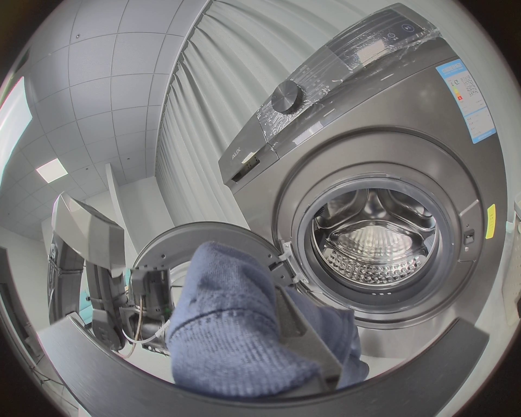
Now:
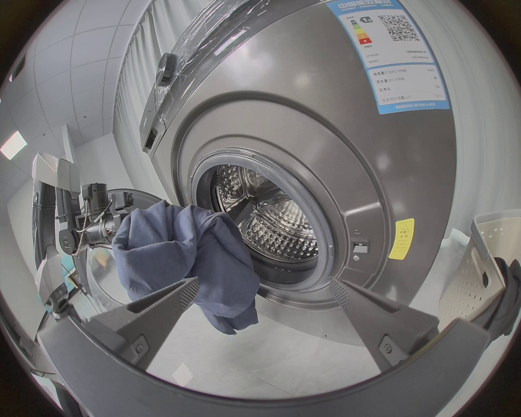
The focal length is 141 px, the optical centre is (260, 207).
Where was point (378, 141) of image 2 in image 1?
[473, 160]
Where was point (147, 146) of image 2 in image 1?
[234, 178]
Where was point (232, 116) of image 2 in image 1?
[378, 145]
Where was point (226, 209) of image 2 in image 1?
[314, 241]
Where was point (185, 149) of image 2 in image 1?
[302, 178]
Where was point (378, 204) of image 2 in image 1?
[477, 201]
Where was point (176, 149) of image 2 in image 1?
[288, 179]
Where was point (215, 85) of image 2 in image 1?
[362, 117]
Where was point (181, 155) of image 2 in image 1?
[294, 185]
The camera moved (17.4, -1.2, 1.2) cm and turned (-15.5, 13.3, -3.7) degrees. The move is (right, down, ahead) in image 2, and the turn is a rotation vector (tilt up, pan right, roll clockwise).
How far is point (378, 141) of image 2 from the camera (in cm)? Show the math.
In image 1: (473, 160)
Lens distortion: too large to triangulate
Estimated depth ≈ 8.6 cm
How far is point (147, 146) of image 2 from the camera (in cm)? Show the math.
In image 1: (234, 178)
Lens distortion: too large to triangulate
Estimated depth ≈ 31.4 cm
